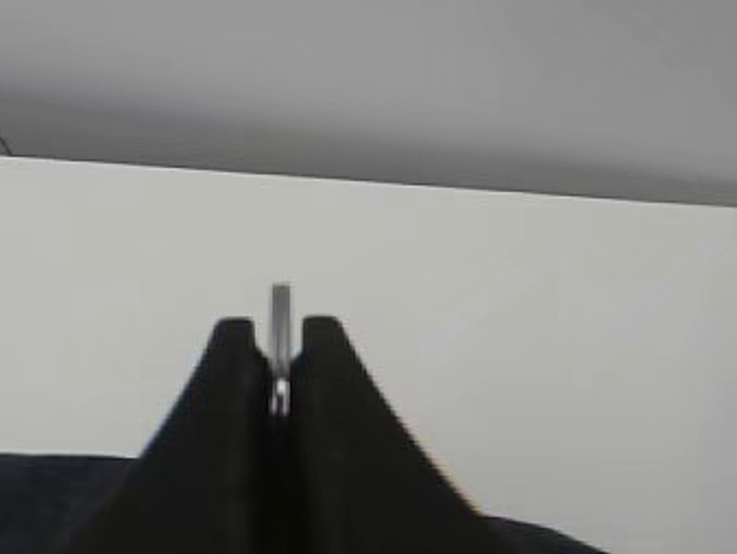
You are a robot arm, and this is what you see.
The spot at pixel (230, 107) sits 21 inches from the camera.
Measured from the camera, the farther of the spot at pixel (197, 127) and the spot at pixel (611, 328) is the spot at pixel (197, 127).
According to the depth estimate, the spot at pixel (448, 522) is 3 inches from the camera.
